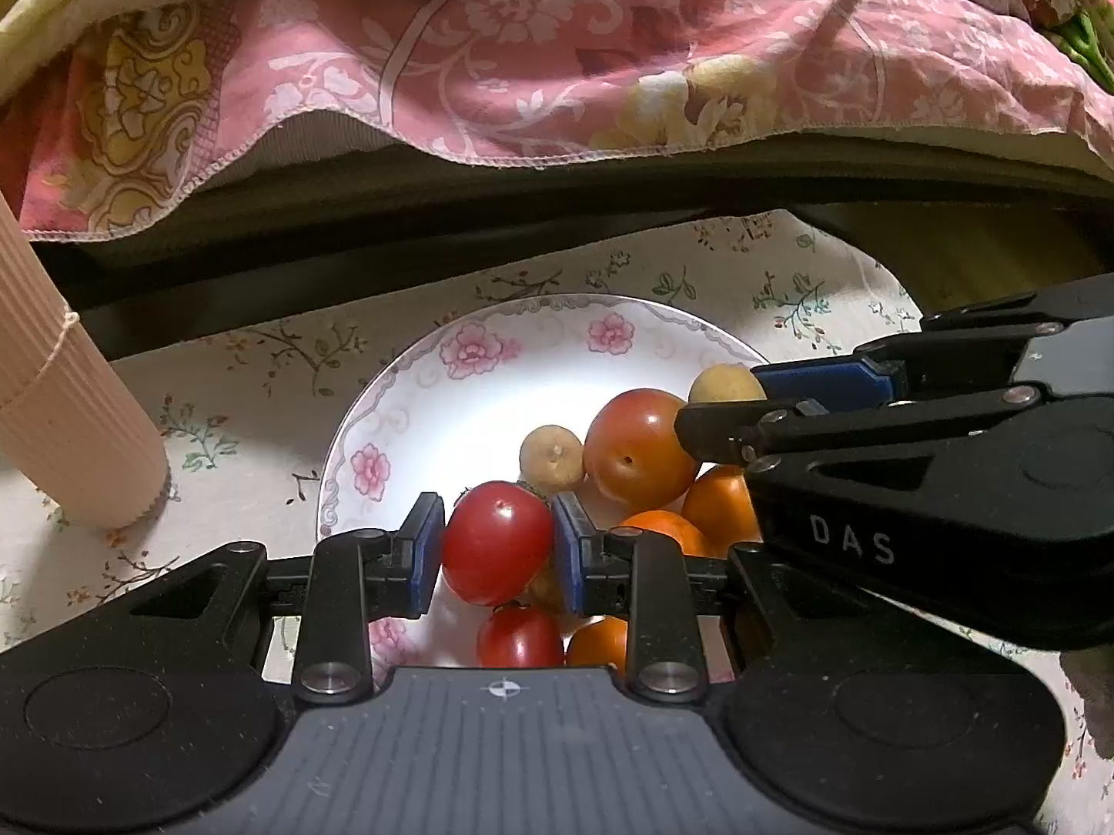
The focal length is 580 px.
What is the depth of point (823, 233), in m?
0.256
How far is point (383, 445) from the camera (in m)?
0.206
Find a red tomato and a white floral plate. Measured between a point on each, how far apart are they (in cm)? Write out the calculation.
Red tomato: at (498, 534), depth ≈ 14.4 cm
White floral plate: at (443, 423), depth ≈ 22.1 cm
Gap across the image ≈ 3.1 cm
Depth gap = 22.1 - 14.4 = 7.7 cm
Straight-line distance = √(gap across the image² + depth gap²) = √(3.1² + 7.7²) = 8.3 cm
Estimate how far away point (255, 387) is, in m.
0.253
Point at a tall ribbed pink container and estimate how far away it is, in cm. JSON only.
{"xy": [62, 444], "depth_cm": 16.1}
